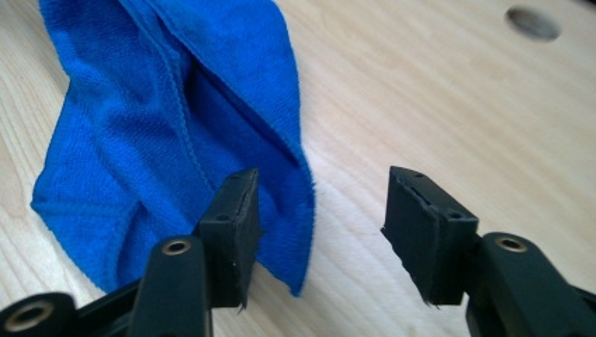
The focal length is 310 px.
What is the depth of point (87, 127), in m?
0.162
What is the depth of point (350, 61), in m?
0.224
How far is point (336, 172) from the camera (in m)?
0.174
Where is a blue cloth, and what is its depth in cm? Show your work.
Pixel: (179, 115)
Opposite edges: (49, 147), (300, 147)
Span in pixels = 300 - 49 = 251 px
True span ≈ 12.7 cm
Depth = focal length * true span / span in pixels = 310 * 12.7 / 251 = 15.7 cm
